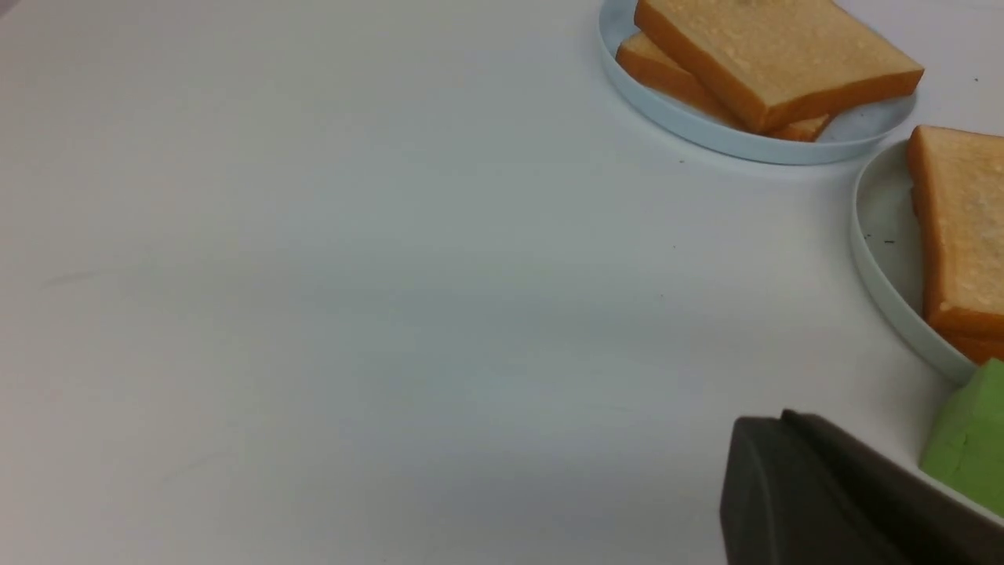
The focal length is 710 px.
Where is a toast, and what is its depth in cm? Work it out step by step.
Position in the image: (793, 63)
Opposite edges: (682, 66), (921, 66)
Size in the image = 921 − 682 = 239 px
Physical size ≈ 13.0 cm
Depth = focal length × physical size ÷ size in the image = 710 × 13.0 ÷ 239 = 38.6 cm
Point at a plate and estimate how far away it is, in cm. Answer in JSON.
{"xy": [883, 220], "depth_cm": 34.6}
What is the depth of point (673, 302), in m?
0.30
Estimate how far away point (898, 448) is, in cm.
26.1
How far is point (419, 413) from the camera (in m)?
0.25
